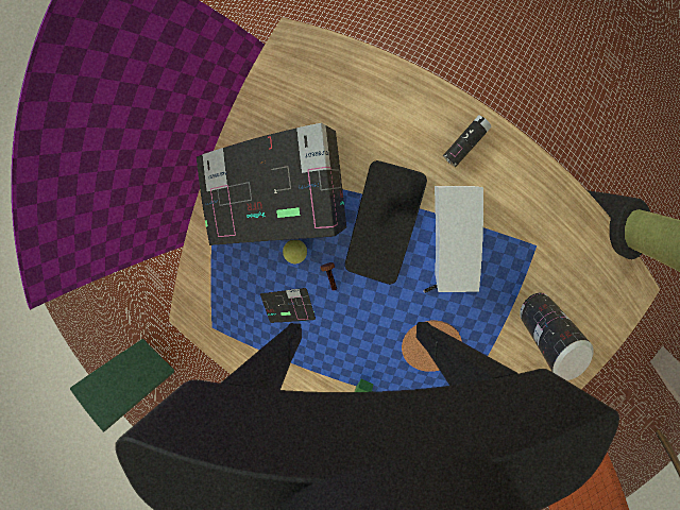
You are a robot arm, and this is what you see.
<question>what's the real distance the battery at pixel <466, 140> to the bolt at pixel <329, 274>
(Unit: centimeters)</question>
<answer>24.5 cm</answer>
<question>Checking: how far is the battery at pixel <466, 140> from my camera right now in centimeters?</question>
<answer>27.1 cm</answer>
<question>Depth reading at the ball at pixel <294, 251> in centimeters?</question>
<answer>35.3 cm</answer>
